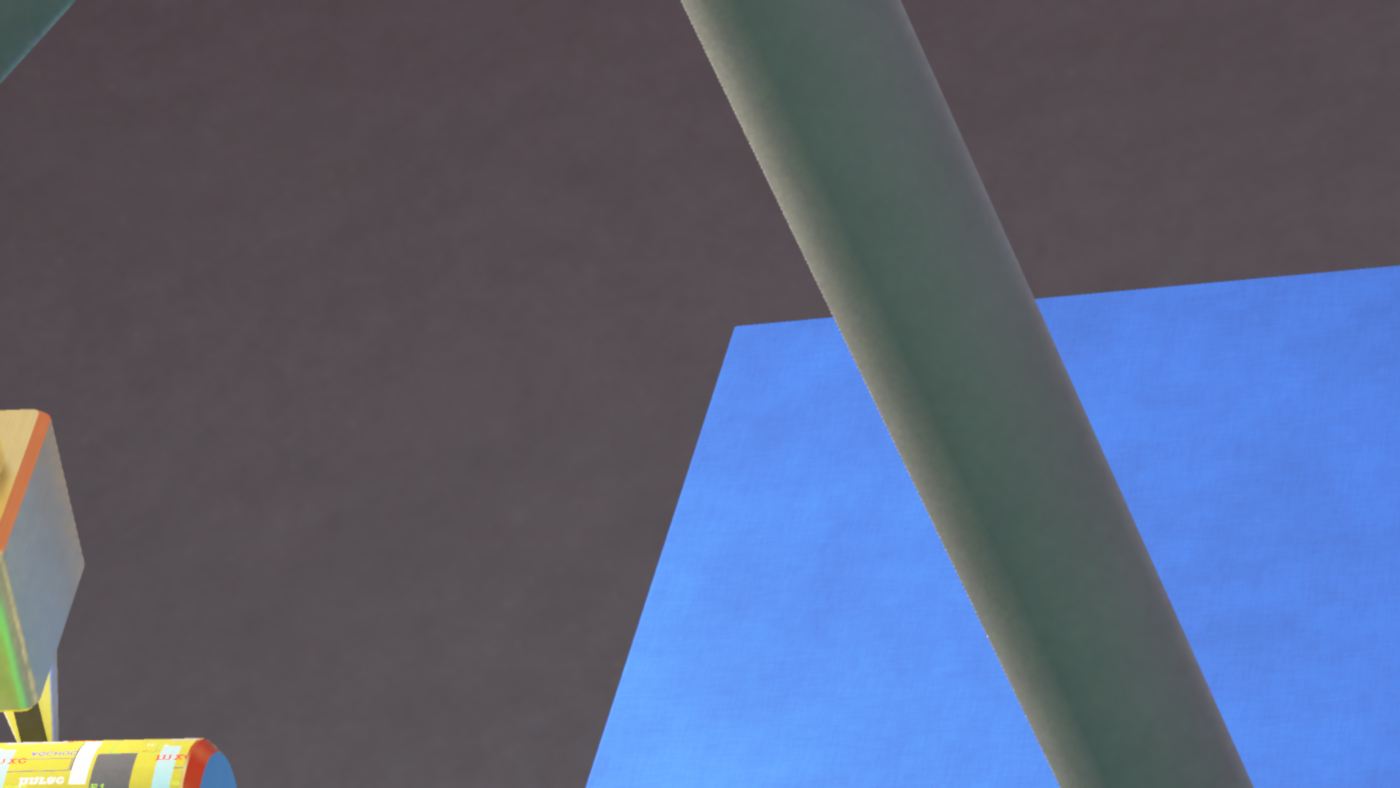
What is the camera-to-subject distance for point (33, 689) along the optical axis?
4.412 feet

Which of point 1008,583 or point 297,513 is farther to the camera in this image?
point 297,513

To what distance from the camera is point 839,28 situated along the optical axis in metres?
1.220

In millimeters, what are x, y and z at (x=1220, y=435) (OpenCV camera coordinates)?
(208, 17, 1910)

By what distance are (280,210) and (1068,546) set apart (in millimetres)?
2512

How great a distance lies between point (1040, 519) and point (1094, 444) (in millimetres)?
29

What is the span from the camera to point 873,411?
1.987 metres

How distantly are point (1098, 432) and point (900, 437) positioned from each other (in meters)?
0.634

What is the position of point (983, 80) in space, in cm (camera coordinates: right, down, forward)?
(21.7, -24.0, 365.3)

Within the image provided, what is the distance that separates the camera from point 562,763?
3164mm

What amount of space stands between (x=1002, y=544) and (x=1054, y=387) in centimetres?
4.8

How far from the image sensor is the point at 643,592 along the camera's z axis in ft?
10.765

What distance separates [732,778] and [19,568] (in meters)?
0.547

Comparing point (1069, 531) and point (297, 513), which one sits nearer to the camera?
point (1069, 531)

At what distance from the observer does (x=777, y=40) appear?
1218mm

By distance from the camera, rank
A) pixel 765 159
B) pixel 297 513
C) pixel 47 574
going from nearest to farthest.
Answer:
pixel 765 159 < pixel 47 574 < pixel 297 513

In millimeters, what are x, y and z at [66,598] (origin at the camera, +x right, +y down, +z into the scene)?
(-183, 59, 1379)

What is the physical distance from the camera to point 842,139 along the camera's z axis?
123.7 cm

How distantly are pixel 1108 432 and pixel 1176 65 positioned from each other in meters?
1.695

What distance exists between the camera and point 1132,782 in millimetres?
1372

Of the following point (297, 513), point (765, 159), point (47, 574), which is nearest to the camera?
point (765, 159)

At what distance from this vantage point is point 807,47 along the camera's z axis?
1220mm
